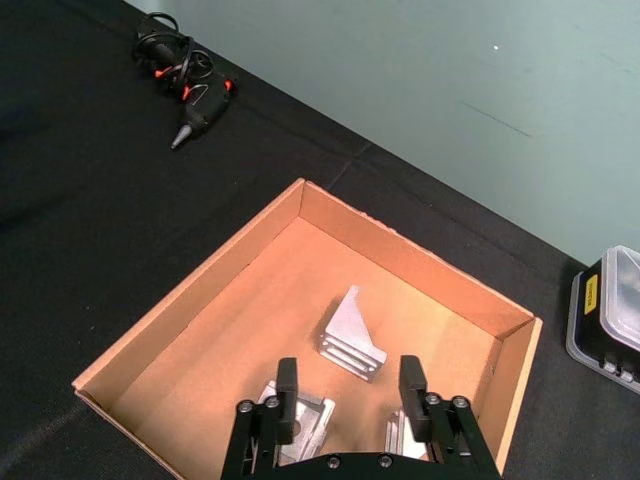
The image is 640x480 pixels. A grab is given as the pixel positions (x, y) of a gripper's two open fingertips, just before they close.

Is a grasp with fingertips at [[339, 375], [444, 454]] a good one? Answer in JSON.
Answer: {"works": false, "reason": "finger_hits_object"}

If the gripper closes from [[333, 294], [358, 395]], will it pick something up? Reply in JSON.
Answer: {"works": true}

